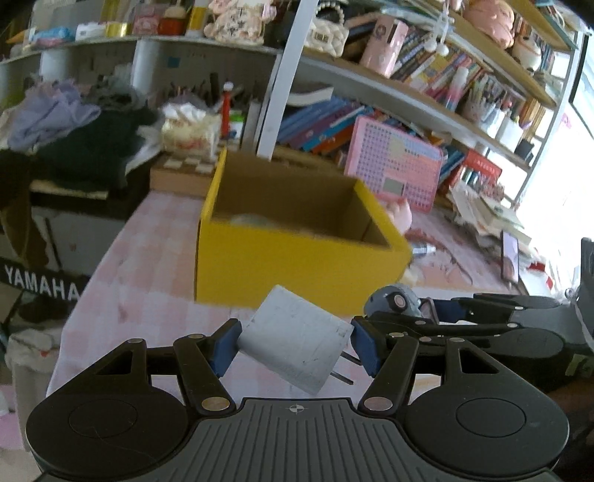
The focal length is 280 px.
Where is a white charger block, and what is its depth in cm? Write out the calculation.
Location: (296, 342)
Edges: (274, 372), (314, 304)
Size in pixels = sqrt((314 - 274)**2 + (372 - 304)**2) = 79 px
Real size ~ 3.9 cm
Depth = focal length * real size / size in pixels = 280 * 3.9 / 79 = 13.8 cm
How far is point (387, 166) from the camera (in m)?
0.737
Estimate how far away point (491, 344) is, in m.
0.115
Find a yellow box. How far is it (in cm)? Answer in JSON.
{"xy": [297, 255], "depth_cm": 28.3}
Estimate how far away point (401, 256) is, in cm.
30.6
